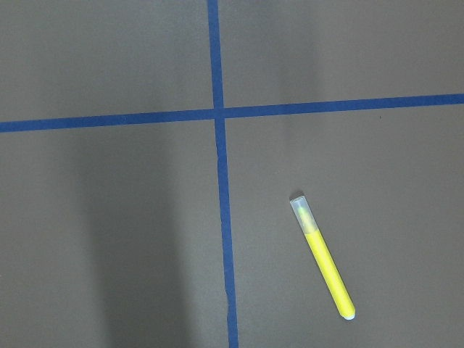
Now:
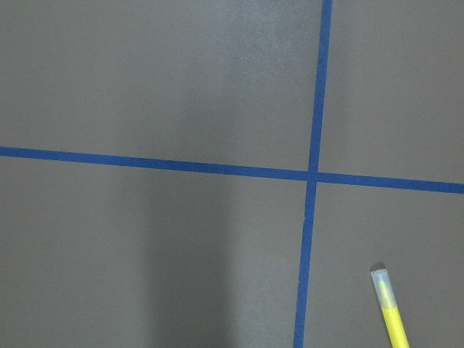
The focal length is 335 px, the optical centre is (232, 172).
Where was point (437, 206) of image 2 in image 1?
[346, 125]
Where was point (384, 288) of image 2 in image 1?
[304, 214]
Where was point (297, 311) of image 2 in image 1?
[224, 251]
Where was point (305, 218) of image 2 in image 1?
[218, 157]
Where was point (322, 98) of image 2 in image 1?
[217, 30]
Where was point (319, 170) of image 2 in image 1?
[225, 106]
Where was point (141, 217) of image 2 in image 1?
[48, 182]
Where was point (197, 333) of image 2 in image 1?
[127, 291]
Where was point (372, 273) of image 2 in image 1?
[291, 201]
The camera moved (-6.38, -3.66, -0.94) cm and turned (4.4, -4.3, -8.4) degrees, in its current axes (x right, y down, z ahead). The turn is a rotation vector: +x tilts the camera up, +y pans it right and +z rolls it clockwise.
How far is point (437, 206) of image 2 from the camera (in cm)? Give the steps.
Same point in image 1: (346, 125)
Lens distortion: small
Without the rotation = (346, 125) rotated by (-4.4, 4.3, 8.4) degrees = (378, 169)
Disparity in x = 378 - 437 = -59 px
Pixels from centre = 378 - 232 = 146 px
Depth = (focal length · move right - pixels from centre · move ahead) / disparity = (335 · (-6.38) - 146 · (-0.94)) / (-59) = (-2137.3 - (-137.24)) / (-59) = -2000.06 / (-59) = 33.9 cm
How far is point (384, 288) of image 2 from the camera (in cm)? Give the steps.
Same point in image 1: (304, 214)
Lens distortion: small
Without the rotation = (304, 214) rotated by (-4.4, 4.3, 8.4) degrees = (323, 254)
Disparity in x = 323 - 384 = -61 px
Pixels from centre = 323 - 232 = 91 px
Depth = (focal length · move right - pixels from centre · move ahead) / disparity = (335 · (-6.38) - 91 · (-0.94)) / (-61) = (-2137.3 - (-85.54)) / (-61) = -2051.76 / (-61) = 33.6 cm
